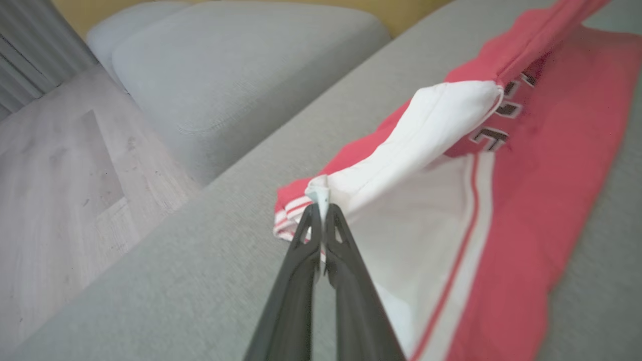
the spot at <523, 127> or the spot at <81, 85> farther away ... The spot at <81, 85>.
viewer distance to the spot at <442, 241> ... 16.2 cm.
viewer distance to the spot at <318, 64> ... 52.3 cm.
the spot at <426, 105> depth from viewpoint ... 16.9 cm.
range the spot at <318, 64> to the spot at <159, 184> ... 75.5 cm.
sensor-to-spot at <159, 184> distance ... 91.1 cm.
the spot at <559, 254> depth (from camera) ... 14.2 cm.
